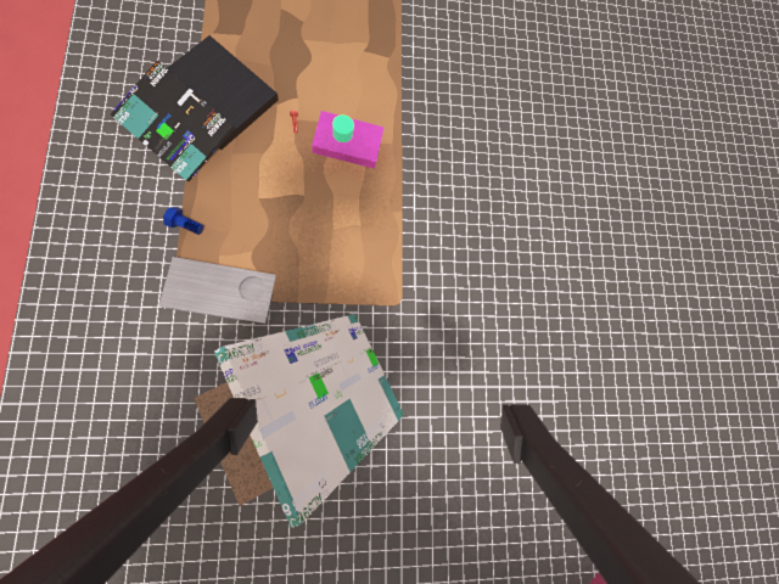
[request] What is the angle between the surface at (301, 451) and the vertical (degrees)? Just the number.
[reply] 32
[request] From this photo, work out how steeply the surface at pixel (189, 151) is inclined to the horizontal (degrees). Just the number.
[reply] 14
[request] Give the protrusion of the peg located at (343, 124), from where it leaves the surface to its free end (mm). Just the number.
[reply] 17
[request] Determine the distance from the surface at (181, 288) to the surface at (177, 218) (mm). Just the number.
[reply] 71
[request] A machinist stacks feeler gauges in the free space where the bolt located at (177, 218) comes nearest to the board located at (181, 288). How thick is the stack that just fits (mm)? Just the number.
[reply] 26
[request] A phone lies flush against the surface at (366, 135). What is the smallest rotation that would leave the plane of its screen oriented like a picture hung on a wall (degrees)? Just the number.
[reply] 90
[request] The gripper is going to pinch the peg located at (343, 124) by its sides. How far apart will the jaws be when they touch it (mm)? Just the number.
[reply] 22
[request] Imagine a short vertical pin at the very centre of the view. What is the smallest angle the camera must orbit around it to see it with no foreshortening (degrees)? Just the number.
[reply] 76
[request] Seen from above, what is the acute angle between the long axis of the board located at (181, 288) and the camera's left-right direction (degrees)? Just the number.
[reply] 8
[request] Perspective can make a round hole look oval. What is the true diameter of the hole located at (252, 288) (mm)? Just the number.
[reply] 25
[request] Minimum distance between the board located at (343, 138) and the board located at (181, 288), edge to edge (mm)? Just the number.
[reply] 146
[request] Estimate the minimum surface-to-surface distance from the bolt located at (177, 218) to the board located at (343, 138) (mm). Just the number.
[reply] 141
